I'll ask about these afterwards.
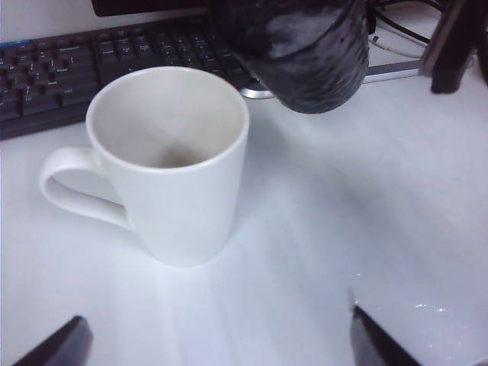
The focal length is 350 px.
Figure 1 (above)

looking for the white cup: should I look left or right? left
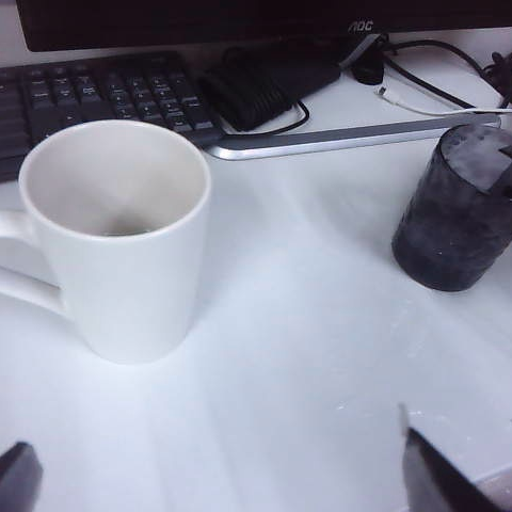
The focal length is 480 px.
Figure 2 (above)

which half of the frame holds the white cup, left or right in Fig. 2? left
